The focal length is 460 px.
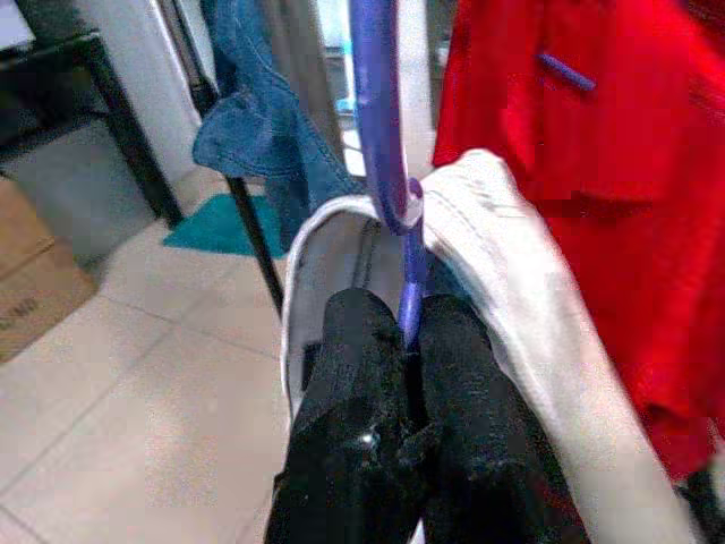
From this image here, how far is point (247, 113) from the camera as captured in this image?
414 mm

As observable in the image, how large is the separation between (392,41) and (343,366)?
0.141 ft

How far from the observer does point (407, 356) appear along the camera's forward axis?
0.250 feet

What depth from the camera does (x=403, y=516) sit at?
5.6 cm

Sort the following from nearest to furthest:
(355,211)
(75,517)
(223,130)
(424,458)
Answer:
(424,458), (355,211), (223,130), (75,517)

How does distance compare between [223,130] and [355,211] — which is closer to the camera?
[355,211]

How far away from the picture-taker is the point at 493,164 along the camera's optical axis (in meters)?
0.135

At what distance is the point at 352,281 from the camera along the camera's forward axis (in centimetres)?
13.0

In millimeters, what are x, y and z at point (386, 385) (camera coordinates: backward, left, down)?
(-63, -3, 16)

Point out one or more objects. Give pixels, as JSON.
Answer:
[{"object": "purple plastic hanger", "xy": [385, 126]}, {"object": "white garment", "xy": [510, 272]}]

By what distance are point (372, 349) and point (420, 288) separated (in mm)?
19

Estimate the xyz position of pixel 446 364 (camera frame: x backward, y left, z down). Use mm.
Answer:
(-69, -13, 15)

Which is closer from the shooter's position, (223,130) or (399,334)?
(399,334)

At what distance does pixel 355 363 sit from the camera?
0.066 m

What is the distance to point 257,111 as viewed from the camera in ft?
1.309

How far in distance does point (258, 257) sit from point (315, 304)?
0.544 metres

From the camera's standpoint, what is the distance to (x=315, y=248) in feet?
0.401
